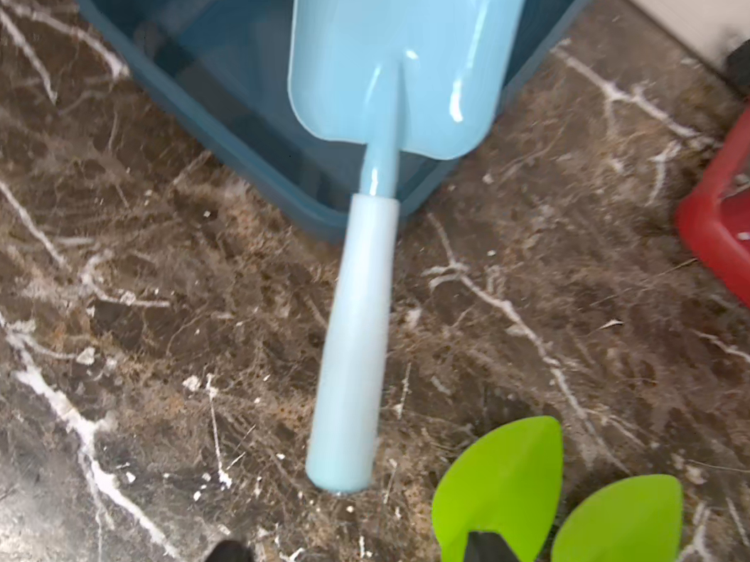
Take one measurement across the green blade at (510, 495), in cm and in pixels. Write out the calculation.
Real size: about 8.3 cm
Edge pixels: (432, 512), (560, 485)
Apparent size = sqrt((560 - 432)^2 + (512 - 485)^2) = 131 px
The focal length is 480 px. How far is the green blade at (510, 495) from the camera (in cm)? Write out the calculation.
Depth = focal length * real size / apparent size = 480 * 8.3 / 131 = 30.4 cm
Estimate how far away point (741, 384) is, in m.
0.361
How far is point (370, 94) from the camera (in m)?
0.166
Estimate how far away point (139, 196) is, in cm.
31.7
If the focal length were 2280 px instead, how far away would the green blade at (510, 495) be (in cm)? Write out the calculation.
Depth = focal length * real size / apparent size = 2280 * 8.3 / 131 = 144.5 cm
